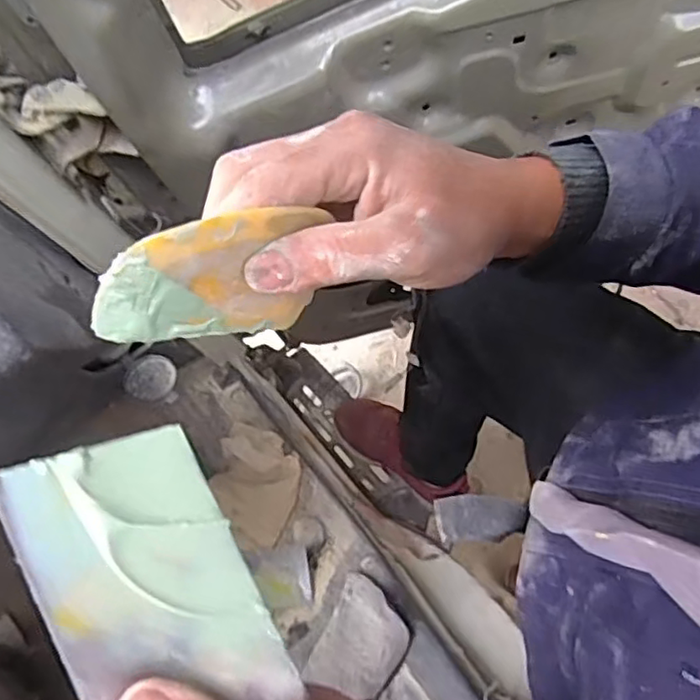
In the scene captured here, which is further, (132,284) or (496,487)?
(496,487)

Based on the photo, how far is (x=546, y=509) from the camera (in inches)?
14.08

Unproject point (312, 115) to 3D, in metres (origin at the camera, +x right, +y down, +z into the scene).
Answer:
(-0.030, -0.197, 0.508)

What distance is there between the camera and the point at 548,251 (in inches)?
12.60

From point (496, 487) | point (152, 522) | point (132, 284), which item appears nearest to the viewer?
point (132, 284)

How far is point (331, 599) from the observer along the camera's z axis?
0.80 meters

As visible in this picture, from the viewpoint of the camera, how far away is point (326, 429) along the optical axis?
120.0cm

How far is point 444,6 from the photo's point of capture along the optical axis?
443 millimetres

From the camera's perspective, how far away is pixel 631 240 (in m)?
0.33

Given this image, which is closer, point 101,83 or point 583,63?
point 101,83

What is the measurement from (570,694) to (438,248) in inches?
10.54

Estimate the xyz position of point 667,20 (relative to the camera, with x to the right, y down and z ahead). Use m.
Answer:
(0.265, -0.275, 0.475)

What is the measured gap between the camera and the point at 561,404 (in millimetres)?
645

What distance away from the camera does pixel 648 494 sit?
0.999ft

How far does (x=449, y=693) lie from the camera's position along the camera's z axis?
62.0cm

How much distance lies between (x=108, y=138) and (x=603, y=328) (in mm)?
500

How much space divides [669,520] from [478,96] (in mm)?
382

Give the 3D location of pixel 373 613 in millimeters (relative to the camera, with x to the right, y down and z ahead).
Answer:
(29, 289, 727)

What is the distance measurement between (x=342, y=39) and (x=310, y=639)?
2.177 ft

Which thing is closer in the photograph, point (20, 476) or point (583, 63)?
point (20, 476)

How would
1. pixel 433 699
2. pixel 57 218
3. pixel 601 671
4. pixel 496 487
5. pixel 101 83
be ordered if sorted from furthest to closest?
1. pixel 496 487
2. pixel 433 699
3. pixel 57 218
4. pixel 101 83
5. pixel 601 671

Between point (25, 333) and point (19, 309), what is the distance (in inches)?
1.10

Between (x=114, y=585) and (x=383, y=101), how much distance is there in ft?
1.37
